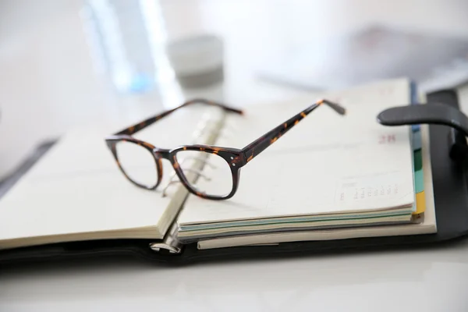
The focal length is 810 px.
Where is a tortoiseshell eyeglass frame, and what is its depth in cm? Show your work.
Pixel: (225, 153)
Endpoints: (115, 157), (344, 113)
Size in the image = √((344 - 115)² + (157 - 113)²) = 233 px
Real size ≈ 19.2 cm
Depth = focal length × real size / size in the image = 810 × 19.2 / 233 = 66.7 cm
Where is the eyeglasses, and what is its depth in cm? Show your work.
Pixel: (206, 155)
Endpoints: (119, 164), (344, 113)
Size in the image = √((344 - 119)² + (164 - 113)²) = 231 px
Real size ≈ 20.4 cm
Depth = focal length × real size / size in the image = 810 × 20.4 / 231 = 71.5 cm
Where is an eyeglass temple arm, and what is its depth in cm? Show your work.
Pixel: (171, 111)
Endpoints: (115, 134), (239, 109)
Size in the image = √((239 - 115)² + (134 - 109)²) = 126 px
Real size ≈ 11.9 cm
Depth = focal length × real size / size in the image = 810 × 11.9 / 126 = 76.5 cm
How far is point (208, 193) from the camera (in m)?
0.680
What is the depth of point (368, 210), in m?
0.602
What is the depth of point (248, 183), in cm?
67.8
